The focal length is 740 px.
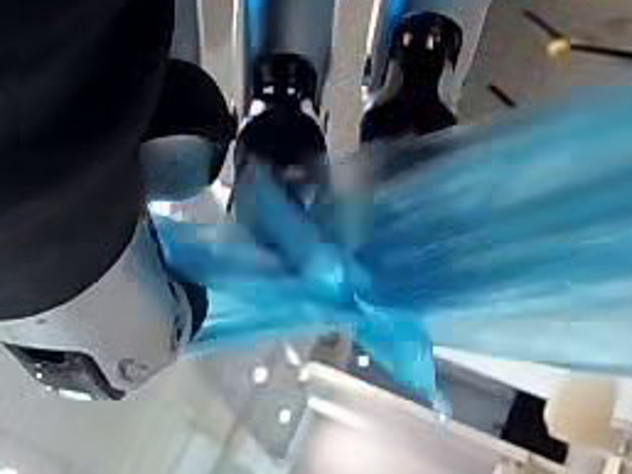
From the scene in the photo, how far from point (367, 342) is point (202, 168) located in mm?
40

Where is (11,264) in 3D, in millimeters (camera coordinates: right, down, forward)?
(-36, 3, 83)

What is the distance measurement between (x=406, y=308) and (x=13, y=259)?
2.34 inches

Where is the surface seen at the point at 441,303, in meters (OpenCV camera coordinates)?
(0.018, 0.010, 0.115)

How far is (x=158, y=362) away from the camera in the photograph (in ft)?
0.447

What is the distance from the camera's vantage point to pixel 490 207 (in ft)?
0.356

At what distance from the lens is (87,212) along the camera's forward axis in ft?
0.270

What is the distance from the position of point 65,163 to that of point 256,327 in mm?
70

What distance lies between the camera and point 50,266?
0.285 feet

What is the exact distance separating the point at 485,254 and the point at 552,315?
0.048 feet

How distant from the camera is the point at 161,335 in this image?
12.6cm

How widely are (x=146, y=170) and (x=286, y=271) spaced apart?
0.028 metres

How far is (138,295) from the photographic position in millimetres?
111

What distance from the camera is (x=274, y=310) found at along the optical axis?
129mm

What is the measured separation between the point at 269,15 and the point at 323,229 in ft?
0.113

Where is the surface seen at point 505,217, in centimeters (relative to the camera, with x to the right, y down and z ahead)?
(2.5, -0.3, 10.9)

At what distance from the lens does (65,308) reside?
0.100m

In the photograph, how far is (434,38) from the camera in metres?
0.121
